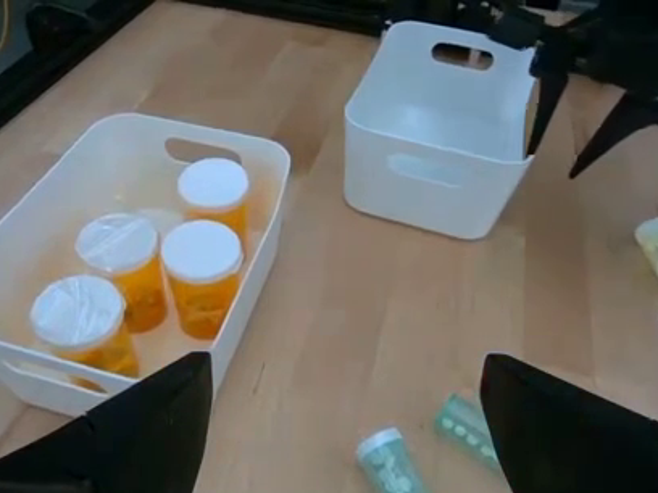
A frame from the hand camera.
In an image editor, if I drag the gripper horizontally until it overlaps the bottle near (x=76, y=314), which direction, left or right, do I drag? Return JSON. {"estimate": "left"}
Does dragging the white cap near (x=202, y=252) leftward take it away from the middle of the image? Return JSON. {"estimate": "yes"}
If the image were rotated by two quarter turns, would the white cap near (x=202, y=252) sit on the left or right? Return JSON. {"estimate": "right"}
